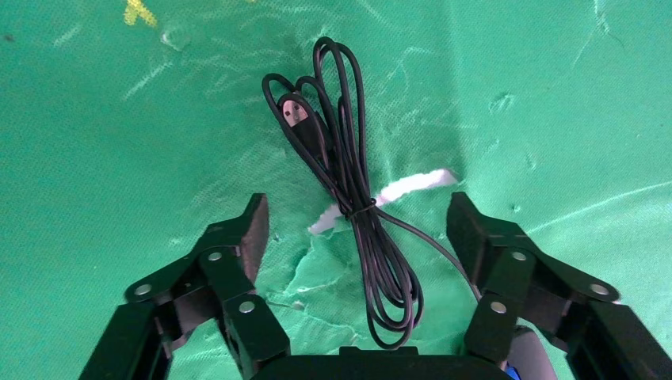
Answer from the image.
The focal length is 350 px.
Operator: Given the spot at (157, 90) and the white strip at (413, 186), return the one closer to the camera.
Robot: The spot at (157, 90)
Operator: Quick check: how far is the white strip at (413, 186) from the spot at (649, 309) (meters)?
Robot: 0.207 meters
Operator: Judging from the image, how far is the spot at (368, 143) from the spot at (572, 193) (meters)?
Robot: 0.129 meters
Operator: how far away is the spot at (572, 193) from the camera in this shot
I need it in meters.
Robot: 0.199 meters
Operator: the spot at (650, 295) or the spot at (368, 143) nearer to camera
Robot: The spot at (368, 143)
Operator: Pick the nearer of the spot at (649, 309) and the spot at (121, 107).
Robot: The spot at (121, 107)
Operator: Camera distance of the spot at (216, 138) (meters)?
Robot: 0.153 meters
